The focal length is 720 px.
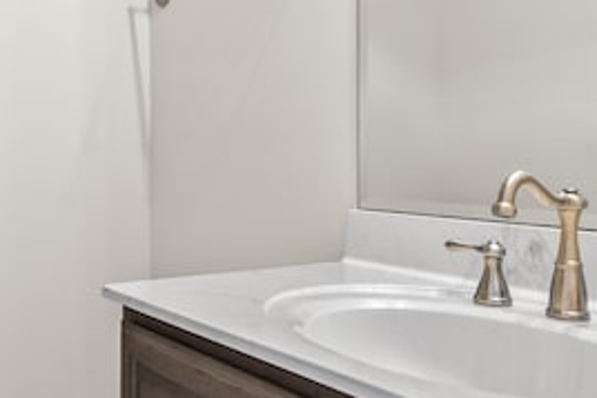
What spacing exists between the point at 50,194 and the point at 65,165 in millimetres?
91

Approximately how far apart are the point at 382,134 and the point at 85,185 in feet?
2.91

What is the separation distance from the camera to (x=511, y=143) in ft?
4.30

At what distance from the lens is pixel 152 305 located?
1041 millimetres

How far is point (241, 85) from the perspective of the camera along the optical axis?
1752 millimetres

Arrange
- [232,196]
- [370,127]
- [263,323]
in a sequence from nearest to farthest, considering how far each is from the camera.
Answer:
[263,323] < [370,127] < [232,196]

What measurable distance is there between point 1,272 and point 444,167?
1140 millimetres

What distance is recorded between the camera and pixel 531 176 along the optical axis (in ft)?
3.79

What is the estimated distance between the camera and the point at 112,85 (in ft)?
6.60

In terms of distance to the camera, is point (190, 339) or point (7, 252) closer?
point (190, 339)

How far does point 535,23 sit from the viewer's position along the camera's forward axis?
1.29 metres

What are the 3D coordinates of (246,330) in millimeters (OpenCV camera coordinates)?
(-68, 164, 901)

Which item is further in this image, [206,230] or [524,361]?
[206,230]

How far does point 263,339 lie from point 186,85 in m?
1.20

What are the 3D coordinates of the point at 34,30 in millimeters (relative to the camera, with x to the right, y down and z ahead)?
(-700, -450, 1843)

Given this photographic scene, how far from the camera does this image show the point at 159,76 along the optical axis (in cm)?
204

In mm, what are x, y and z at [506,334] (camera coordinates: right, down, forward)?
(279, 189, 1056)

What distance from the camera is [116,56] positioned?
202cm

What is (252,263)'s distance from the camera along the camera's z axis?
1.73 m

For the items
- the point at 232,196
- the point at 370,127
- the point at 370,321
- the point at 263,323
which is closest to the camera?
the point at 263,323

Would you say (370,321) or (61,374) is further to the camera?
(61,374)

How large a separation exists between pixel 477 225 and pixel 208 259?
772 millimetres

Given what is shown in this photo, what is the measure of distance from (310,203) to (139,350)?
2.00 feet
